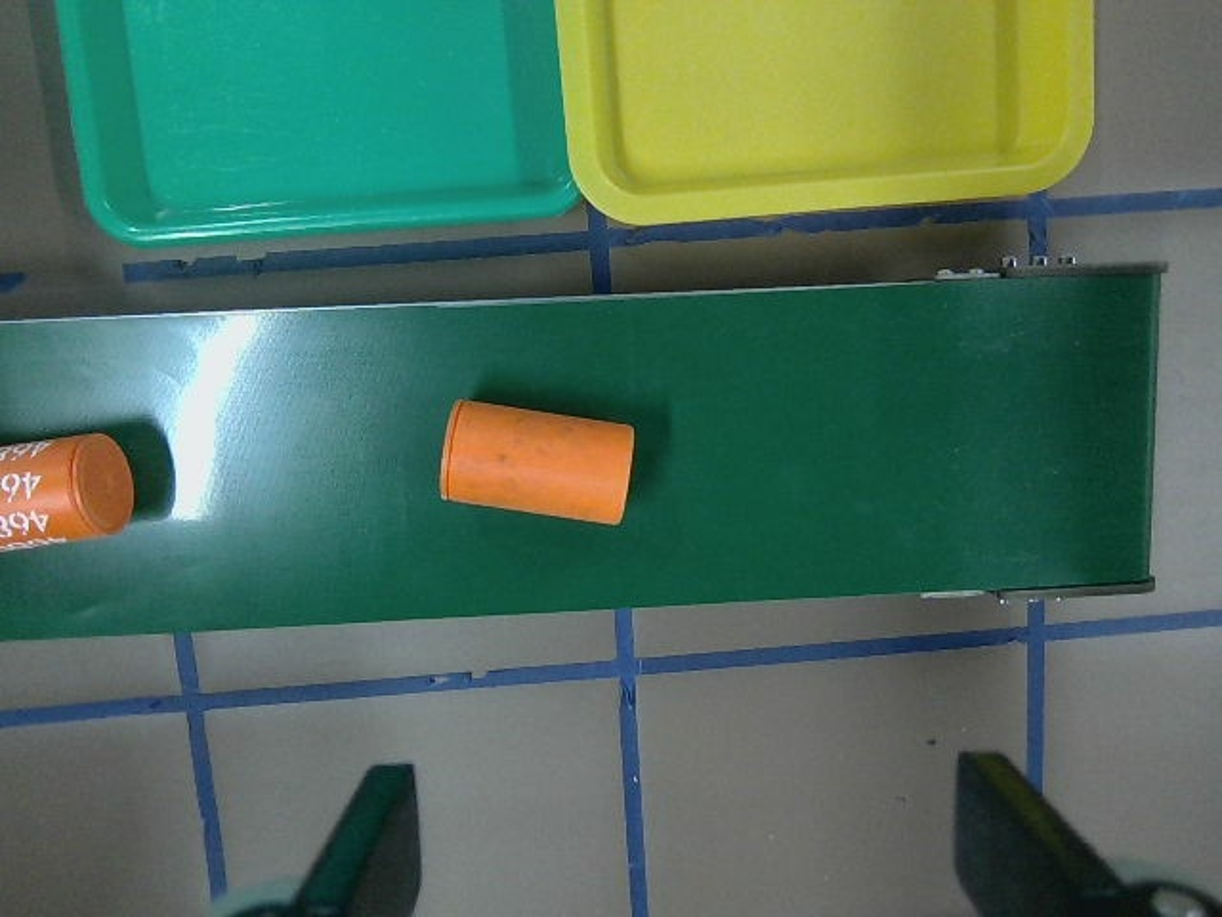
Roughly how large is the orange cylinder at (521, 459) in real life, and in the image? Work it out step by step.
Real size: about 8.1 cm
Endpoints: (443, 448), (628, 476)
Size in pixels = sqrt((628 - 443)^2 + (476 - 448)^2) = 187 px
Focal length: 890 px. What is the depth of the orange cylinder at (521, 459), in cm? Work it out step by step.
Depth = focal length * real size / size in pixels = 890 * 8.1 / 187 = 38.6 cm
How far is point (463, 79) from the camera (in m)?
0.453
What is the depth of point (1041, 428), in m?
0.422
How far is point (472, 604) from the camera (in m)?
0.425
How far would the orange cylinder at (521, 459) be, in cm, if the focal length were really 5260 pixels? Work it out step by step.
Depth = focal length * real size / size in pixels = 5260 * 8.1 / 187 = 227.8 cm
